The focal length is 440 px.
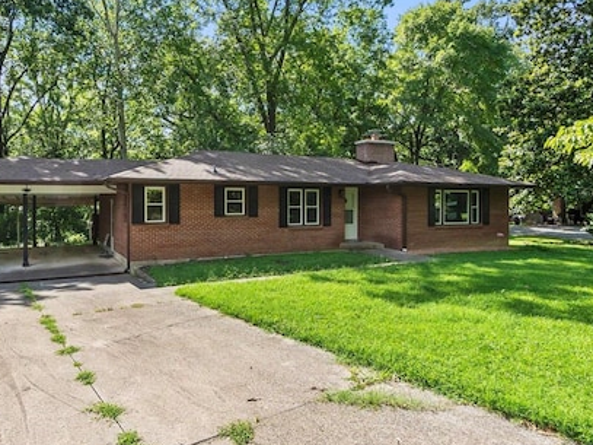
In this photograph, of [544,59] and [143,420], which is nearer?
[143,420]

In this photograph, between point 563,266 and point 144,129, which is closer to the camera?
point 563,266

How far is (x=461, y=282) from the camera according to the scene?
9.63 m

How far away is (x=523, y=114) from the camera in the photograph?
65.1 feet

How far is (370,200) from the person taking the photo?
16.0 meters

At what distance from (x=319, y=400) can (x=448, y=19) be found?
85.0 ft

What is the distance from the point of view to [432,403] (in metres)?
4.14

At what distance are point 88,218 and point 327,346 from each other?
22.9 metres

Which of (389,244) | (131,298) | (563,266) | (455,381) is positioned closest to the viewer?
(455,381)

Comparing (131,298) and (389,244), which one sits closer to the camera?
(131,298)

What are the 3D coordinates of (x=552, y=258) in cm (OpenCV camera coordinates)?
(720, 100, 1393)

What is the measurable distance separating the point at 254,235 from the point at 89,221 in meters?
15.5

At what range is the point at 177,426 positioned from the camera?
350 centimetres

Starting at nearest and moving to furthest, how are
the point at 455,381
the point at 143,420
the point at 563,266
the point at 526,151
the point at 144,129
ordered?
1. the point at 143,420
2. the point at 455,381
3. the point at 563,266
4. the point at 526,151
5. the point at 144,129

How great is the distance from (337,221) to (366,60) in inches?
544

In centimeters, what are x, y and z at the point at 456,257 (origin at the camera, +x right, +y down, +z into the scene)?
(463, 100, 1399)

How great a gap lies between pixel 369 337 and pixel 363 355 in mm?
598

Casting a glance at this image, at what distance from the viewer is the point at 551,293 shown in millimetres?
8691

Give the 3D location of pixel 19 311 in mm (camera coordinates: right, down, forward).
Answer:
(-4762, 1535, 7119)

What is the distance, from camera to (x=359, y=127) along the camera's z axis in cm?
2588

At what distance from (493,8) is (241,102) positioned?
20310mm

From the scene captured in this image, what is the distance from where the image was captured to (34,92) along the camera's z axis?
23.3 m

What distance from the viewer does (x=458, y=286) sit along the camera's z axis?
9.20 metres
